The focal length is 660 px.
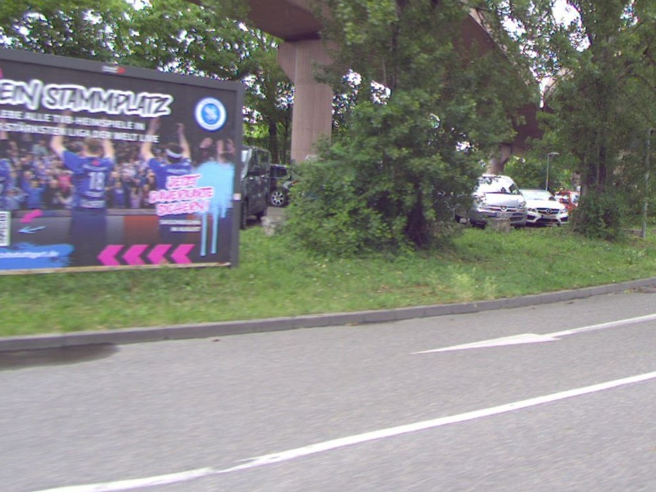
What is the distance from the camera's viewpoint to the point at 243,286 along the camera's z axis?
31.5 ft

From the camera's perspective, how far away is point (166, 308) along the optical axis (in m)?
8.11

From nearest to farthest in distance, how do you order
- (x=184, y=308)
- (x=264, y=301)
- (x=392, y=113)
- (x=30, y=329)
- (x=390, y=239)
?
(x=30, y=329) → (x=184, y=308) → (x=264, y=301) → (x=392, y=113) → (x=390, y=239)

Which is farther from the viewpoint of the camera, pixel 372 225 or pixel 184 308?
pixel 372 225

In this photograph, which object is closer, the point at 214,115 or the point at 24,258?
the point at 24,258

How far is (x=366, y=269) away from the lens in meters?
11.0

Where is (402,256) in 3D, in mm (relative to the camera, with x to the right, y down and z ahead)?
(1353, 179, 11851)

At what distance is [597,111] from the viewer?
17.3m

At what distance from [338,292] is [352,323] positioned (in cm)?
101

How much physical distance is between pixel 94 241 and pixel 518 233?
11.9 meters

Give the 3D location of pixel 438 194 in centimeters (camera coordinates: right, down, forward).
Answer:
(218, -98, 1289)

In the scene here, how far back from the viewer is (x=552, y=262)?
41.3 ft

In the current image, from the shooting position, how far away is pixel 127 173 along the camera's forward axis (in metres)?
9.46

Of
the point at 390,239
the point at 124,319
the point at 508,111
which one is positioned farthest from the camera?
the point at 390,239

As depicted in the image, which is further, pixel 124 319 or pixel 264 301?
pixel 264 301

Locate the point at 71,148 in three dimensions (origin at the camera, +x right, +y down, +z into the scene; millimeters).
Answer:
(-3355, -1242, 9064)

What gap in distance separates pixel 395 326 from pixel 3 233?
5039 millimetres

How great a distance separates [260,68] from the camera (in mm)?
43497

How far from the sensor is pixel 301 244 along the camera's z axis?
1182 centimetres

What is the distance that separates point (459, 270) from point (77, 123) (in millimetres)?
6263

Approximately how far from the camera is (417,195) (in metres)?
12.7

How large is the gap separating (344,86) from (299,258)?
157 inches

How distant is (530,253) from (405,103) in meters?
4.97
